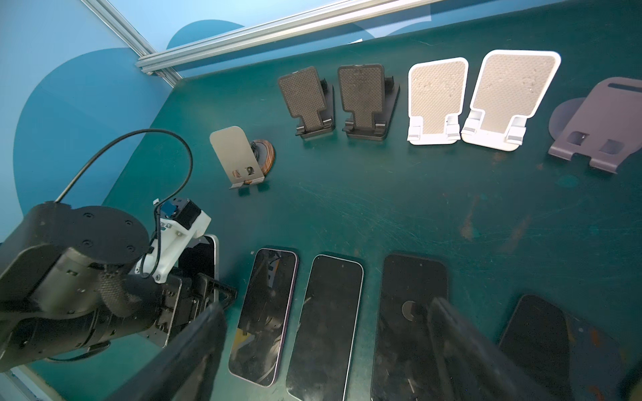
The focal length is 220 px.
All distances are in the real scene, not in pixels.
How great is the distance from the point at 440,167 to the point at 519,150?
0.094 metres

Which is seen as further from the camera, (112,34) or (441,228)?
(112,34)

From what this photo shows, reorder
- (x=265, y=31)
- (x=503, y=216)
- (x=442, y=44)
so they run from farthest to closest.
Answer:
(x=265, y=31), (x=442, y=44), (x=503, y=216)

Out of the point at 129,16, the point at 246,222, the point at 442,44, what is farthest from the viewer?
the point at 129,16

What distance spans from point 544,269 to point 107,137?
898 millimetres

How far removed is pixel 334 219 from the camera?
13.38 inches

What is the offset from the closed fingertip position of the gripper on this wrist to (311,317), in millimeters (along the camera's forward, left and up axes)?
(192, 12, -98)

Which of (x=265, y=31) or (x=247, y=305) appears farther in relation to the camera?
(x=265, y=31)

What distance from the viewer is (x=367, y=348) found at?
0.840 ft

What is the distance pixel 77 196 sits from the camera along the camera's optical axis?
54.4 cm

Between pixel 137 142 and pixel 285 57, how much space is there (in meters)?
0.487

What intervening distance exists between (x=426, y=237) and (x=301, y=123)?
27.9 centimetres

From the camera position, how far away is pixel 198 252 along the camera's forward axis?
29.8 centimetres

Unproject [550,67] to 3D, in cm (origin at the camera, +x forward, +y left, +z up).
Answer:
(23.1, -23.7, 12.1)

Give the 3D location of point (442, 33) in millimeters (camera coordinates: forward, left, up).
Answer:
(434, -237, 287)

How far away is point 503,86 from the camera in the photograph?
26.0 cm

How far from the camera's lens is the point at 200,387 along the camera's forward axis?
6.9 cm

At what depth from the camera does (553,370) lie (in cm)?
20.0

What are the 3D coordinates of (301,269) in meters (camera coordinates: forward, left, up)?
(0.323, 0.028, -0.102)

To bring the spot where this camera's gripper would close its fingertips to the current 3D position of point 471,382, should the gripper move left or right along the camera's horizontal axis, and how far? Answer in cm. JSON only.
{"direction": "right", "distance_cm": 4.0}

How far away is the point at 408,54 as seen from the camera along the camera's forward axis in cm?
44.2

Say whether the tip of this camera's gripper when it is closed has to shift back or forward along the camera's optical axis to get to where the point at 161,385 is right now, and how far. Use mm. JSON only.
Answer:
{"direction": "back", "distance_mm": 43}

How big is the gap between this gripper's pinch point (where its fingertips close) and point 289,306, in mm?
231

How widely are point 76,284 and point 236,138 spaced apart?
25.4cm

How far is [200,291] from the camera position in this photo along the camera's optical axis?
0.872ft

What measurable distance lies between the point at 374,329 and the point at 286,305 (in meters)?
0.117

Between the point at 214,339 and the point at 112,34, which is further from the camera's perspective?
the point at 112,34
